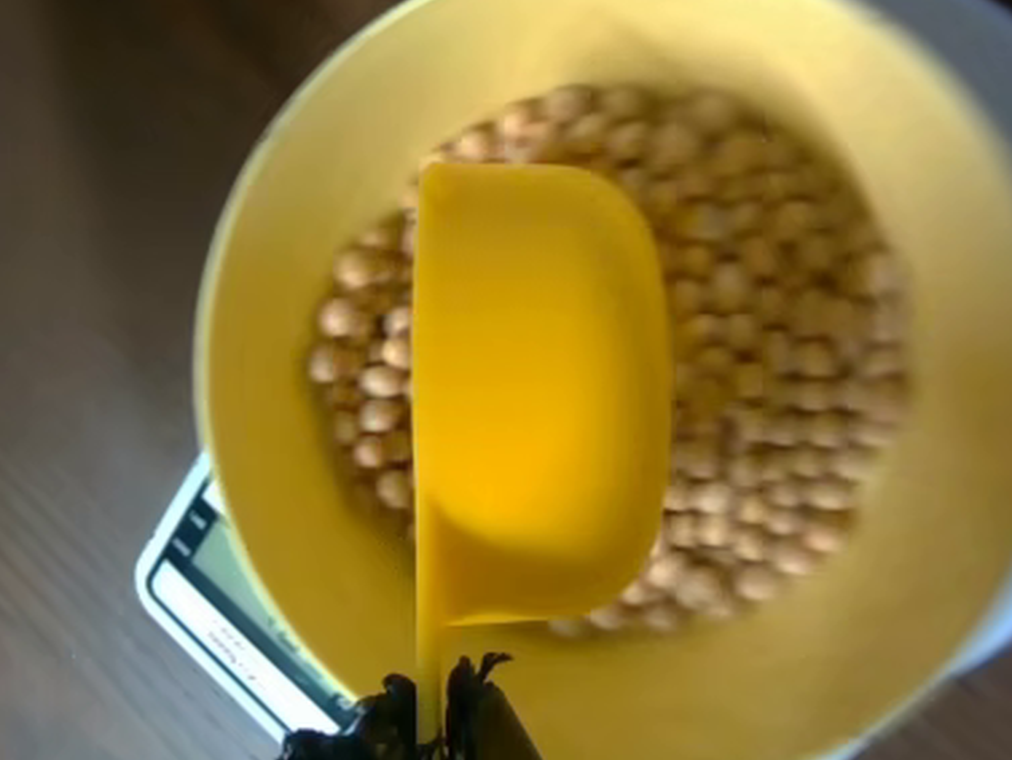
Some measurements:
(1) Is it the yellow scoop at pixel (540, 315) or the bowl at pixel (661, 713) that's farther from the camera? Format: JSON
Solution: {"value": "bowl"}
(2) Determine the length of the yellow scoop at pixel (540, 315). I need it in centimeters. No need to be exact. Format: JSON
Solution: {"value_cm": 6}
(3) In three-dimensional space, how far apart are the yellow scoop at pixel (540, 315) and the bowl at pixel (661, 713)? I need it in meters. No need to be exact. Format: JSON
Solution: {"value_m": 0.07}
